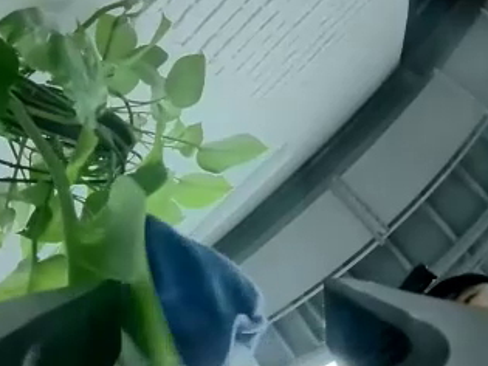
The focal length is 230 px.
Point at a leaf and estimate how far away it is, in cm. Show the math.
Pixel: (217, 157)
Edge pixels: (197, 162), (263, 143)
Span in pixels = sqrt((263 - 197)^2 + (162 - 143)^2) = 69 px
True span: about 15.6 cm
Depth = focal length * true span / span in pixels = 230 * 15.6 / 69 = 52.0 cm
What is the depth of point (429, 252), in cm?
158.1
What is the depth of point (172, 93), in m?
0.491
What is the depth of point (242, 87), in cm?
103.2
